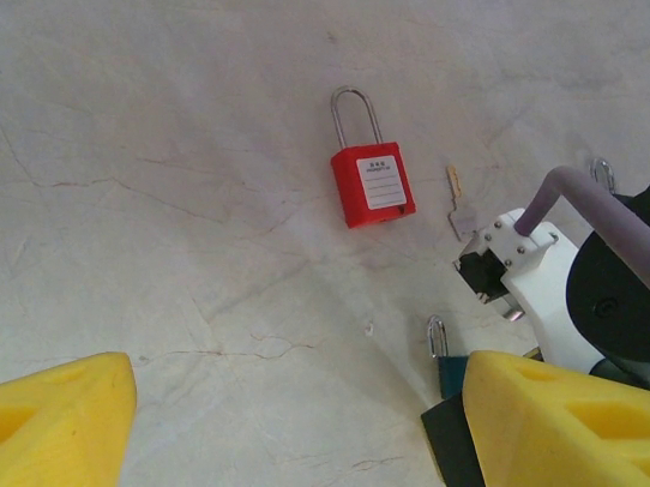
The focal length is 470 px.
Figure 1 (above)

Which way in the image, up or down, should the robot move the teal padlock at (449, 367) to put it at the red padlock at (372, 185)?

up

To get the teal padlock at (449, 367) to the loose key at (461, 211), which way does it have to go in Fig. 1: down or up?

up

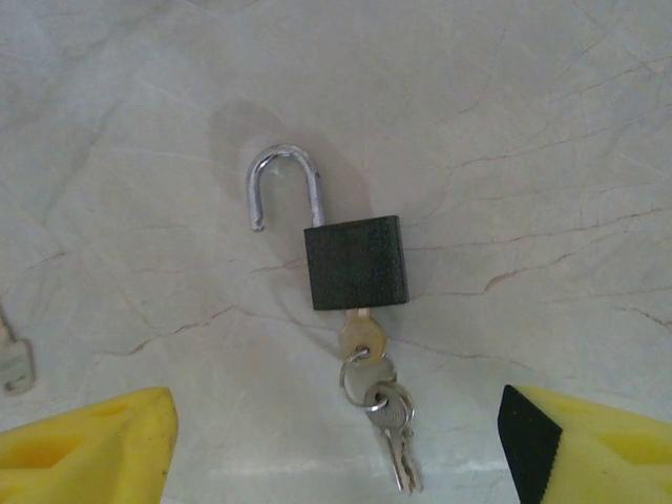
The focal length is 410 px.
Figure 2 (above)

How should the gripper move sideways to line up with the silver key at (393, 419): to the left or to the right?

right

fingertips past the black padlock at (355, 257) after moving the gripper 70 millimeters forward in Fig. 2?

yep

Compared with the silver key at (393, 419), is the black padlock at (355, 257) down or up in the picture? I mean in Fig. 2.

up

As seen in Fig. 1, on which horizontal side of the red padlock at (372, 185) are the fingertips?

left

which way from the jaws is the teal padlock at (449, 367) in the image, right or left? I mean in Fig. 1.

right

